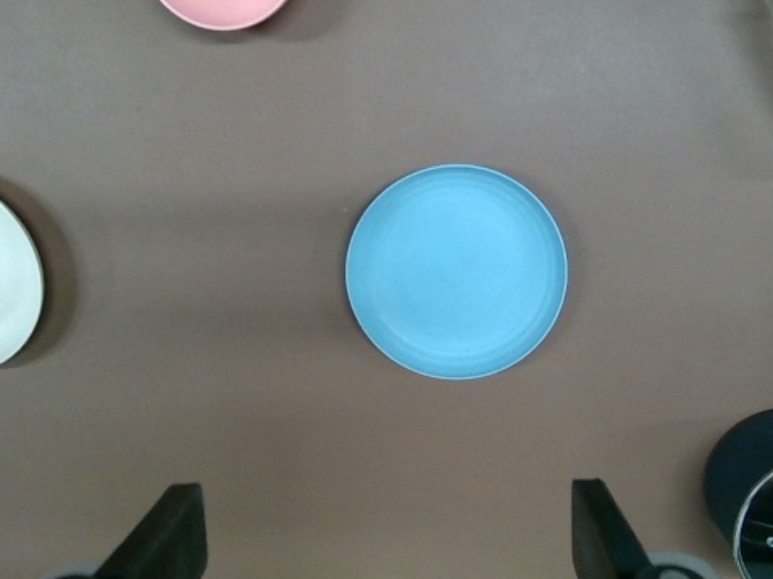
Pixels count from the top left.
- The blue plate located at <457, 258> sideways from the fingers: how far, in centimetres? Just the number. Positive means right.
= +3.9
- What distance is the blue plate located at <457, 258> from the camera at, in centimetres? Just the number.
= 57.6
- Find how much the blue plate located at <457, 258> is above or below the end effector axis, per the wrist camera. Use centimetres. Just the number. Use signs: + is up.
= +1.5
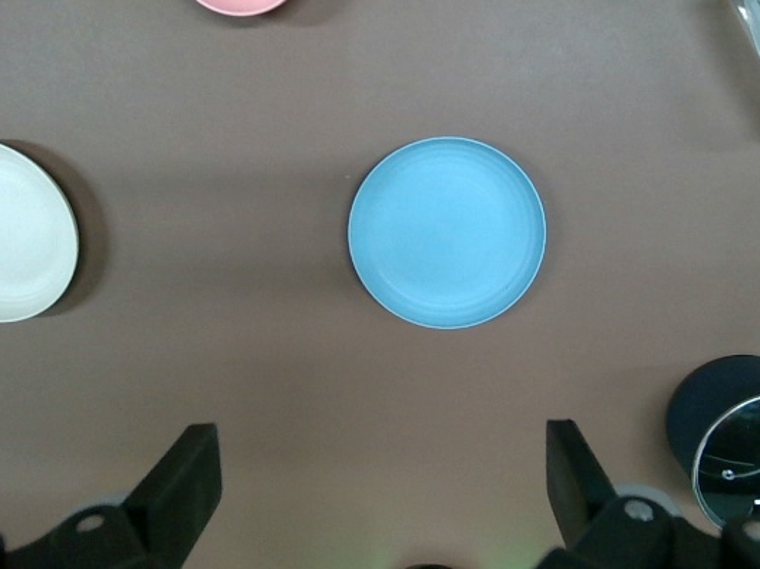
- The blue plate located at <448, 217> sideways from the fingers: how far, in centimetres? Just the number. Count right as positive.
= +4.3
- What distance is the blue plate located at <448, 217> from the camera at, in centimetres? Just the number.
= 57.3
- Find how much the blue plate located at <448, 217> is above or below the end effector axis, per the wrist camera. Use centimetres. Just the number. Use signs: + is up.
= +2.1
